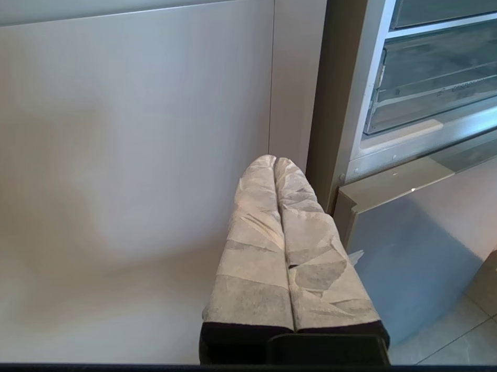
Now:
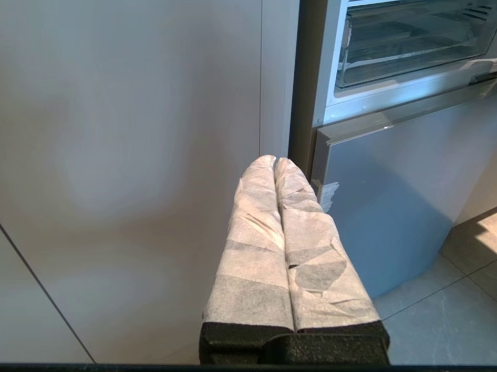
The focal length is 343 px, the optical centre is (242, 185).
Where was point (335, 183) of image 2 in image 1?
[360, 252]
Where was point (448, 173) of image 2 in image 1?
[484, 221]
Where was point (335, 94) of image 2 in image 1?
[362, 143]
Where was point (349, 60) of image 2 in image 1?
[380, 99]
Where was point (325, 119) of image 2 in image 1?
[348, 175]
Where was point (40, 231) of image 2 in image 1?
out of view
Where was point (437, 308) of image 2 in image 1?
[460, 358]
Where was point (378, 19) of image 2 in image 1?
[416, 50]
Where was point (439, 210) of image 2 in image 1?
[469, 257]
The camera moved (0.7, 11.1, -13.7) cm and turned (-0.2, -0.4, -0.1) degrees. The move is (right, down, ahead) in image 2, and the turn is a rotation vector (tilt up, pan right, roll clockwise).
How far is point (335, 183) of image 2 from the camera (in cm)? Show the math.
Match in image 1: (360, 252)
Lens distortion: small
Corrected for the turn = (360, 252) rotated by (0.2, 0.4, 0.1) degrees = (362, 251)
Disparity in y = 251 - 183 = 68 px
Pixels from centre = 251 - 185 = 66 px
Depth = (focal length · move down - pixels from centre · move ahead) / disparity = (343 · 11.1 - 66 · (-13.7)) / 68 = (3807.3 - (-904.2)) / 68 = 4711.5 / 68 = 69.3 cm
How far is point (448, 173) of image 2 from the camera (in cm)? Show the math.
Match in image 1: (484, 221)
Lens distortion: small
Corrected for the turn = (484, 221) rotated by (0.2, 0.4, 0.1) degrees = (487, 220)
Disparity in y = 220 - 173 = 47 px
Pixels from centre = 220 - 185 = 35 px
Depth = (focal length · move down - pixels from centre · move ahead) / disparity = (343 · 11.1 - 35 · (-13.7)) / 47 = (3807.3 - (-479.5)) / 47 = 4286.8 / 47 = 91.2 cm
